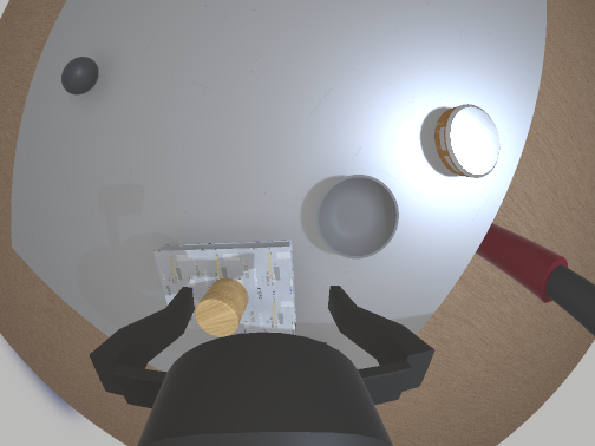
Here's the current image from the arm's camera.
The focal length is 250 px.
From the camera's perspective on the wrist, up or down to point at the can near x=466, y=140? Up.
What's the forward offset of the ball from the fingertips along the tool axis? 128 millimetres.
Give the along-axis distance from the fingertip plane to the point at x=248, y=91. 138 millimetres.
How far must the end effector travel sideways and vertically to aim directly at the cylinder near x=222, y=307? Left: 40 millimetres, then down: 49 millimetres.
